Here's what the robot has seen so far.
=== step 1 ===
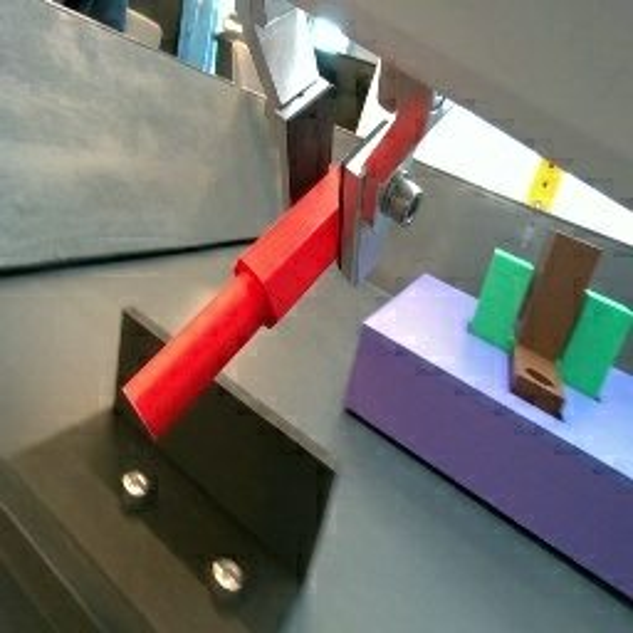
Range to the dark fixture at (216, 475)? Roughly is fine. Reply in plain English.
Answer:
Maybe 17cm.
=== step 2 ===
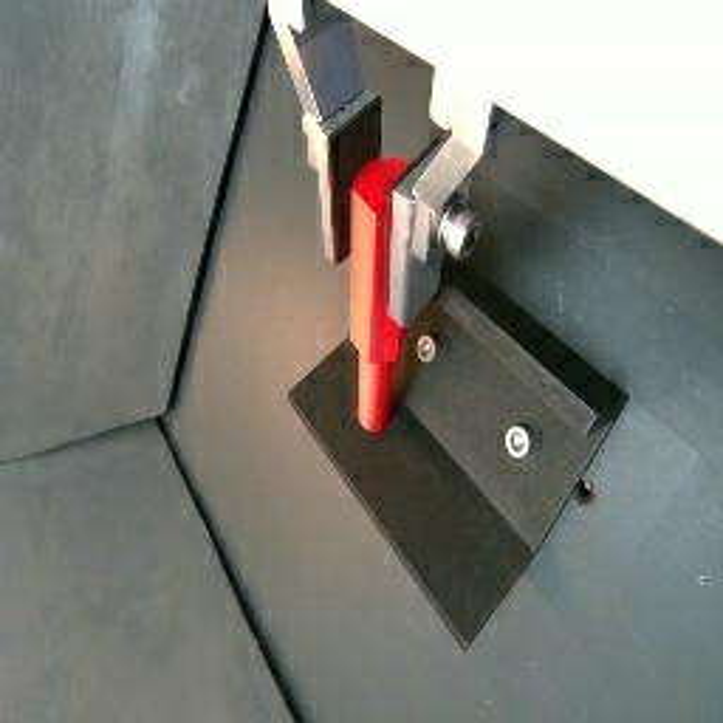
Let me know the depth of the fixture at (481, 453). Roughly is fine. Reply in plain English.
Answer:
I'd say 19cm.
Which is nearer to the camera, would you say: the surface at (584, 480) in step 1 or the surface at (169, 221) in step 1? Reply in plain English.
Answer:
The nearer one is the surface at (584, 480) in step 1.
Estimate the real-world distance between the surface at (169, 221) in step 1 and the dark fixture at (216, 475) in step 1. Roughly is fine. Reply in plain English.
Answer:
approx 30cm
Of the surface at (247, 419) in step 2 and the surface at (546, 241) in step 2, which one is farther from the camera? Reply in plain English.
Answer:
I think the surface at (247, 419) in step 2.
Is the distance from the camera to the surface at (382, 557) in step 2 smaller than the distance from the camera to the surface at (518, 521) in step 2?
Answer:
no
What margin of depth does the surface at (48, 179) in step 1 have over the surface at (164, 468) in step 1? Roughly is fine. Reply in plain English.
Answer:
Roughly 14cm.
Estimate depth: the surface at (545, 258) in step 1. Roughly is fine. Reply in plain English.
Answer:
Its depth is about 29cm.
